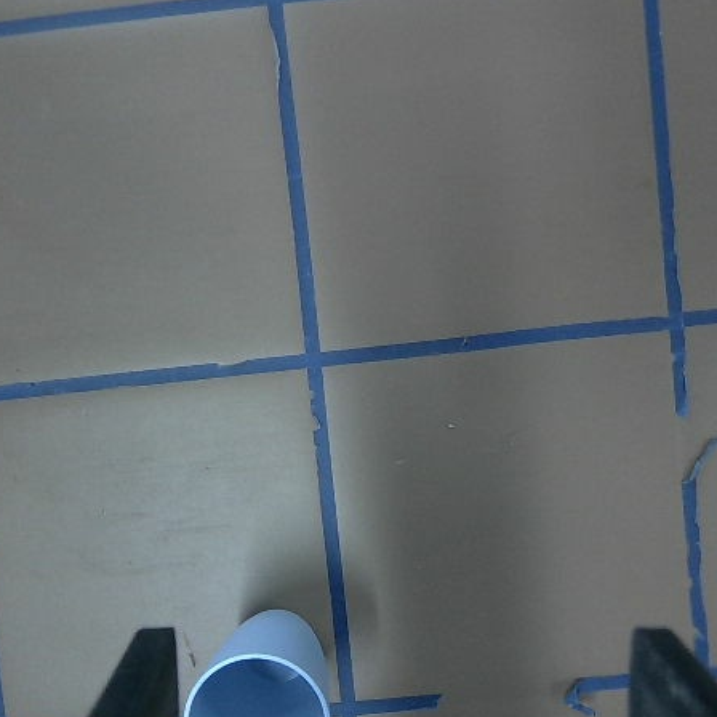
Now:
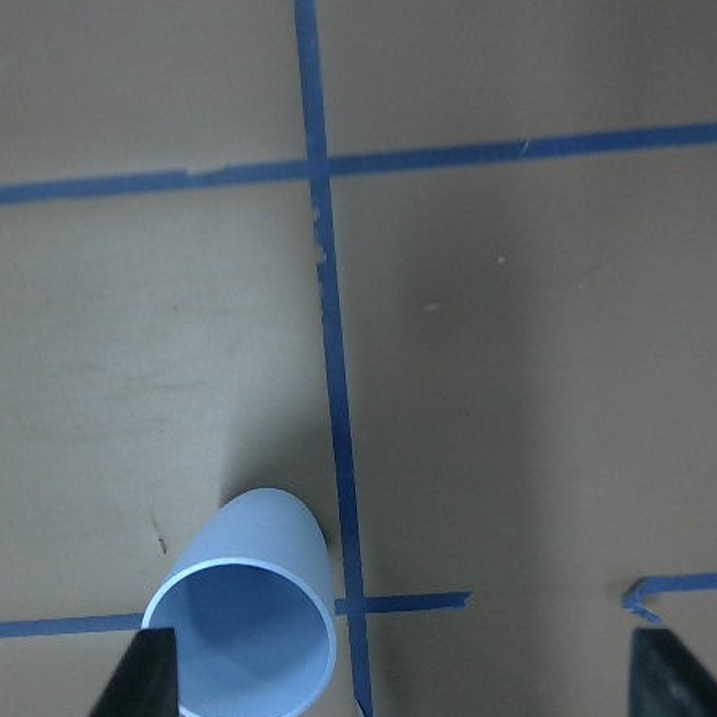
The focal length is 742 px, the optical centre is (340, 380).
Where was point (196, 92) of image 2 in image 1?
[224, 312]
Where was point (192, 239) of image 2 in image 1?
[220, 415]
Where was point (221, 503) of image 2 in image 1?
[240, 622]
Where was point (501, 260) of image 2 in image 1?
[451, 426]
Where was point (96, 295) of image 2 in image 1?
[147, 458]
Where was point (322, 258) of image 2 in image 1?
[317, 427]
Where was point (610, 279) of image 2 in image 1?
[533, 438]
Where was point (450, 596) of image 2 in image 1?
[425, 698]
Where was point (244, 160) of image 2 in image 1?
[259, 358]
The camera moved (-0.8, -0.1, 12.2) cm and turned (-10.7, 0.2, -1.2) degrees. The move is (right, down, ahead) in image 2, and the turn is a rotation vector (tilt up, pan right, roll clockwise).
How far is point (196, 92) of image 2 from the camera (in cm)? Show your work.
In image 1: (224, 312)
Lens distortion: small
Without the rotation = (224, 312) rotated by (10.7, -0.2, 1.2) degrees = (220, 165)
Parallax in y = 165 - 92 = 73 px
Pixels from centre = 165 - 380 = -215 px
Depth = (focal length * move down - pixels from centre * move ahead) / parallax = (742 * (-0.1) - (-215) * 12.2) / 73 = (-74.2 - (-2623)) / 73 = 2548.8 / 73 = 34.9 cm
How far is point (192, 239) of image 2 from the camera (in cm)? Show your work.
In image 1: (220, 415)
Lens distortion: small
Without the rotation = (220, 415) rotated by (10.7, -0.2, 1.2) degrees = (217, 273)
Parallax in y = 273 - 239 = 34 px
Pixels from centre = 273 - 380 = -107 px
Depth = (focal length * move down - pixels from centre * move ahead) / parallax = (742 * (-0.1) - (-107) * 12.2) / 34 = (-74.2 - (-1305.4)) / 34 = 1231.2 / 34 = 36.2 cm
